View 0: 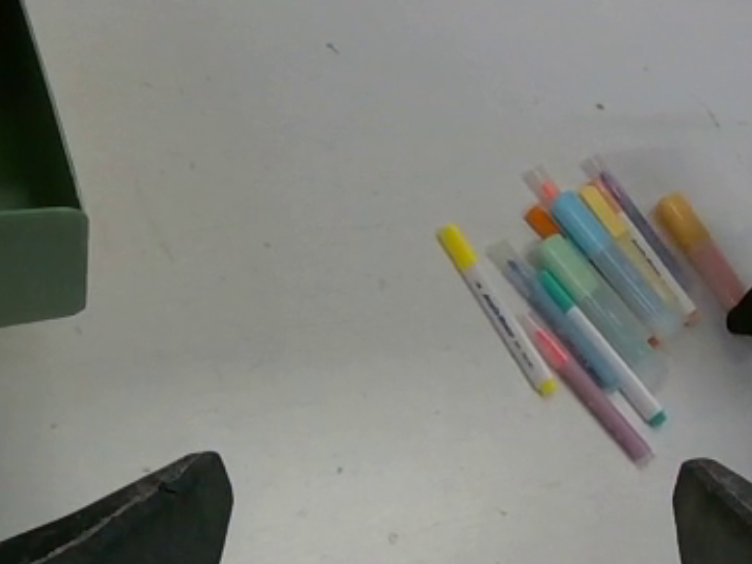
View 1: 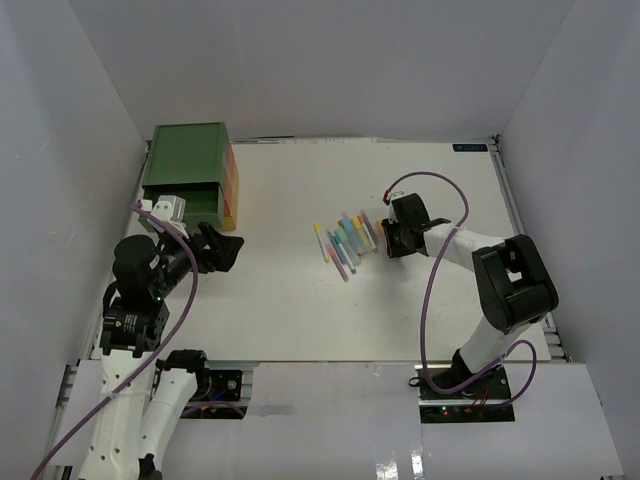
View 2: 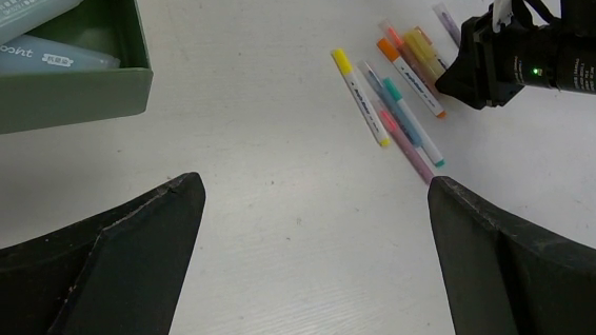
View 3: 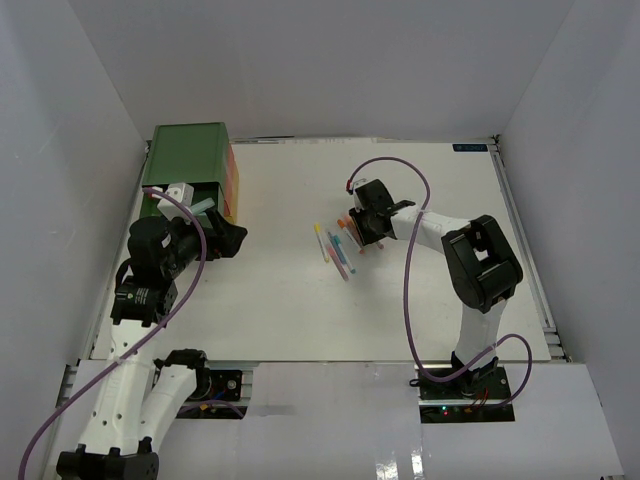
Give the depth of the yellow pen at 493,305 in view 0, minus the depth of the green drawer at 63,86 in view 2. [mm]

336

